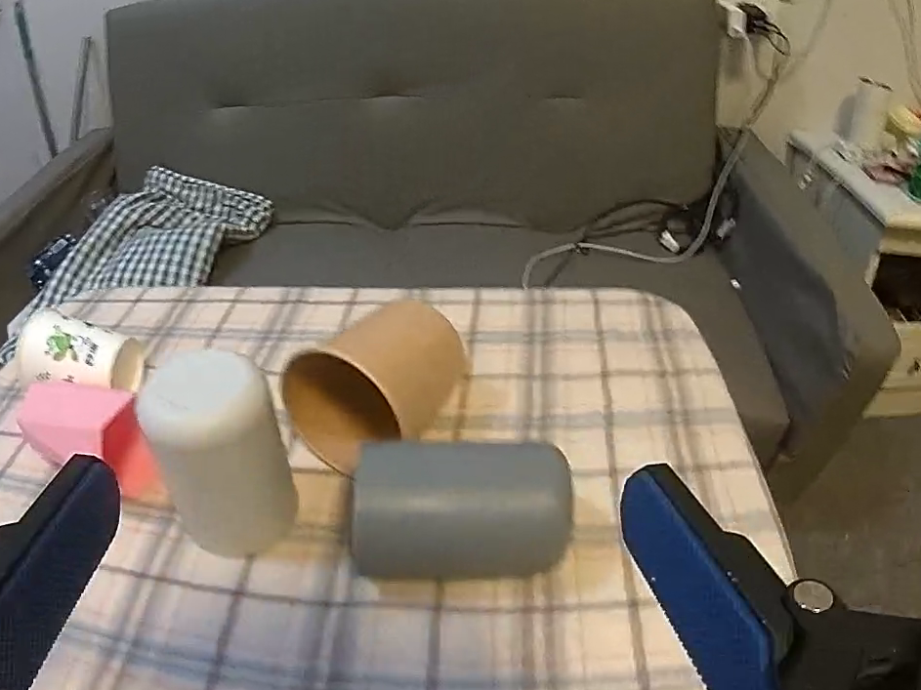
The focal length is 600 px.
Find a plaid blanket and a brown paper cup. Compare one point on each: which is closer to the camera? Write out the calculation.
Plaid blanket: pixel (159, 234), depth ≈ 96.3 cm
Brown paper cup: pixel (382, 380), depth ≈ 30.9 cm
Compare the depths: 30.9 < 96.3
Closer to the camera: brown paper cup
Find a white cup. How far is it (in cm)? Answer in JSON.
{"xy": [57, 348], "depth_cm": 38.5}
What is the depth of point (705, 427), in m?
0.352
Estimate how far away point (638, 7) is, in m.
0.848
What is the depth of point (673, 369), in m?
0.403
